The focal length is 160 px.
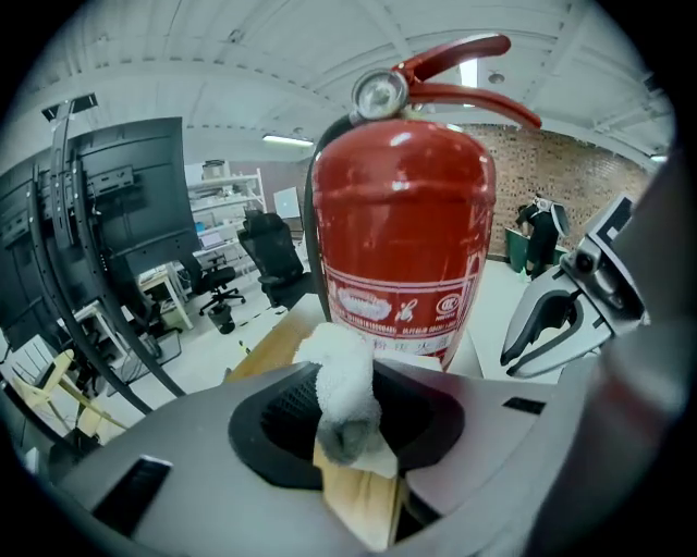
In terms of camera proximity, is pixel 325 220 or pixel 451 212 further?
pixel 325 220

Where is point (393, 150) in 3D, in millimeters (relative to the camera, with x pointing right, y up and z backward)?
(20, 49, -55)

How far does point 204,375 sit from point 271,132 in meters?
4.235

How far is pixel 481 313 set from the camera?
52.78 inches

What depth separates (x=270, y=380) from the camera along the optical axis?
2.67 inches

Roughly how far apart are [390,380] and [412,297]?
48mm

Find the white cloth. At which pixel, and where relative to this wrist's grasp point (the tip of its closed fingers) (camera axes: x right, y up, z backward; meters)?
(343, 386), offset (-0.008, -0.009, 0.030)

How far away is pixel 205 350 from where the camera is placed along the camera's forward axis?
1.252m

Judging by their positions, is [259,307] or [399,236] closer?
[399,236]

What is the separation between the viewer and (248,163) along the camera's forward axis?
3.040 m

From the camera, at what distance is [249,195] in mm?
2945

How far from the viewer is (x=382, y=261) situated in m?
0.074

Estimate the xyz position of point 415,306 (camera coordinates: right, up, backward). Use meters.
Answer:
(0.044, -0.020, -0.094)

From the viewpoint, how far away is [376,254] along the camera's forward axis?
7.3cm

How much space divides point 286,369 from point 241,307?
2.295m

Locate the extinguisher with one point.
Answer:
(398, 239)

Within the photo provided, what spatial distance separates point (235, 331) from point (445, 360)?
1.945 metres

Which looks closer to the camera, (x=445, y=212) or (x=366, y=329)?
(x=445, y=212)

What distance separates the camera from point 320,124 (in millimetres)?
2757
